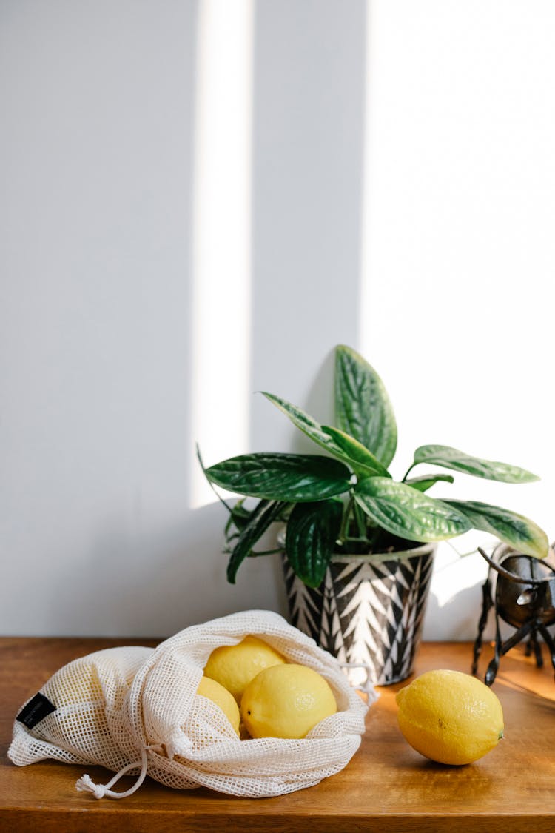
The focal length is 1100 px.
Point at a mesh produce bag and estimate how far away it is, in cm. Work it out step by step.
Position in the image: (183, 720)
Edge pixels: (15, 720), (362, 715)
Size in pixels = √((362 − 15)² + (720 − 715)²) = 347 px
True size ≈ 25.6 cm
Distance = focal length × true size / size in pixels = 1100 × 25.6 / 347 = 81.2 cm
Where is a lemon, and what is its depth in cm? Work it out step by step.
Position in the image: (449, 717)
Edge pixels: (396, 698), (502, 734)
Size in pixels = √((502 − 396)² + (734 − 698)²) = 112 px
True size ≈ 8.2 cm
Distance = focal length × true size / size in pixels = 1100 × 8.2 / 112 = 80.5 cm
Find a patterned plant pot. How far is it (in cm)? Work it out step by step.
Position in the image: (367, 611)
Edge pixels: (292, 624), (427, 599)
Size in pixels = √((427 − 292)² + (624 − 599)²) = 137 px
True size ≈ 11.8 cm
Distance = focal length × true size / size in pixels = 1100 × 11.8 / 137 = 94.7 cm
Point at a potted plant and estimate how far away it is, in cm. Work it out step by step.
Position in the image: (361, 522)
Edge pixels: (274, 395), (411, 667)
Size in pixels = √((411 − 274)² + (667 − 395)²) = 305 px
True size ≈ 26.1 cm
Distance = focal length × true size / size in pixels = 1100 × 26.1 / 305 = 94.1 cm
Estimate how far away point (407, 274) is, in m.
1.060
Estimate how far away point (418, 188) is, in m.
1.055
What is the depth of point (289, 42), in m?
1.048
